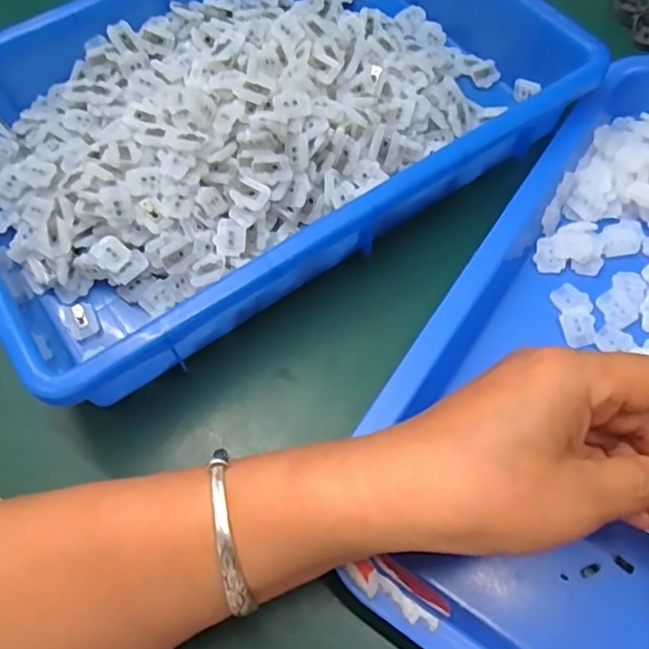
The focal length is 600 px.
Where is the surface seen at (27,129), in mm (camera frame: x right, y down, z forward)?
(-200, -132, 396)

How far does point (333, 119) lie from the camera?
0.346 meters

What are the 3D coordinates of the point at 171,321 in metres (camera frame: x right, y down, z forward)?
(-0.072, -0.002, 0.278)

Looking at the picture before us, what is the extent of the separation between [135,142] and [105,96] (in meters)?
0.060

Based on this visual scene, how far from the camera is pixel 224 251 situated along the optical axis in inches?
12.95

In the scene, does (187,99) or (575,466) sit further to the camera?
(187,99)

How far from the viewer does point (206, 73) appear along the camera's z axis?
14.01 inches

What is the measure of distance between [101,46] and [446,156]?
0.805ft

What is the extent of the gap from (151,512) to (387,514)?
0.304 feet

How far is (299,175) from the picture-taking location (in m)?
0.341

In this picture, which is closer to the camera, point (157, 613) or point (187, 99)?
point (157, 613)

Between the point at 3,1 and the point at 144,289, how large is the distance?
1.481 feet

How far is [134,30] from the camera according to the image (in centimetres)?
39.9

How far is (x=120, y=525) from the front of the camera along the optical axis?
232mm

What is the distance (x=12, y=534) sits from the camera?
0.233m

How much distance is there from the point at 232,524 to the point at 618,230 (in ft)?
0.932

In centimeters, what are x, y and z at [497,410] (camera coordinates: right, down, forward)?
(6.0, 3.0, 20.9)

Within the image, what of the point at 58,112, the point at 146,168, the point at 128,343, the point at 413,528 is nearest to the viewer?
the point at 413,528

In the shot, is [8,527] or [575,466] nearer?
[575,466]

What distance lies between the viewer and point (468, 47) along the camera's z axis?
0.440m

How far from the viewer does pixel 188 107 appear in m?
0.342

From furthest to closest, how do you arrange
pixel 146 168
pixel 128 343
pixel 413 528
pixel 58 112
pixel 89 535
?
1. pixel 58 112
2. pixel 146 168
3. pixel 128 343
4. pixel 89 535
5. pixel 413 528

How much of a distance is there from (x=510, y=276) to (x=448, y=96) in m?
0.132
